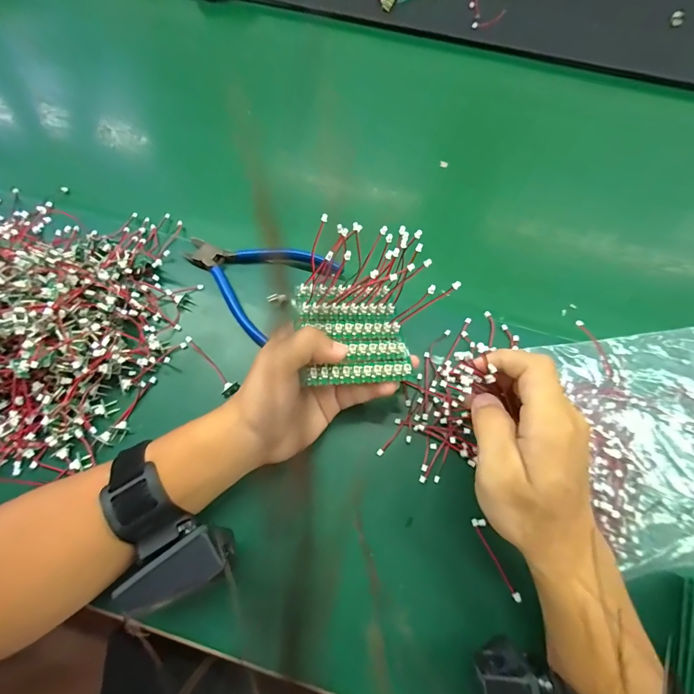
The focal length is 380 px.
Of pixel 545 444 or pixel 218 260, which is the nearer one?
pixel 545 444

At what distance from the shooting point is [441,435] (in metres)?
0.30

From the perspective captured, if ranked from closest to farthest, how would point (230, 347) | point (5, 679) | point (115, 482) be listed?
point (115, 482) → point (230, 347) → point (5, 679)

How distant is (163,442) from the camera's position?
0.803ft

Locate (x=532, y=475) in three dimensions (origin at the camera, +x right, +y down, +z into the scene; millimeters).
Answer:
(98, 67, 198)

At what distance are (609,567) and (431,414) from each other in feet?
0.46

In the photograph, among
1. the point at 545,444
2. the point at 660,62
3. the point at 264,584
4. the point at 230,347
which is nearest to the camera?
the point at 545,444

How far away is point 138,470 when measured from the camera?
0.752 ft

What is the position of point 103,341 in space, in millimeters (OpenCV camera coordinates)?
(-199, -4, 307)

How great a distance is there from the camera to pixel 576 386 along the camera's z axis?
31.1 cm

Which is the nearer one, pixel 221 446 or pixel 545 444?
pixel 545 444

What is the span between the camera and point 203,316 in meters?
0.33

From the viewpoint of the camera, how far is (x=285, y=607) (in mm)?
266

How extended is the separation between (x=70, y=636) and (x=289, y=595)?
2.086 feet

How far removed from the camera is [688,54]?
0.48 metres

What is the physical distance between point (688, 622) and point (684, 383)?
0.17m

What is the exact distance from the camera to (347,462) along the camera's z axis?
29.7 centimetres

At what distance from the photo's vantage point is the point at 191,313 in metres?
0.34

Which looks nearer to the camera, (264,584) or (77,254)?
(264,584)

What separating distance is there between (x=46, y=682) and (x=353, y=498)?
710mm

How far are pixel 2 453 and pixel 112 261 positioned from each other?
17.3 centimetres

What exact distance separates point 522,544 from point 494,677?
0.08 m

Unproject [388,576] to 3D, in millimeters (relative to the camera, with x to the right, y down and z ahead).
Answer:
(30, 164, 269)
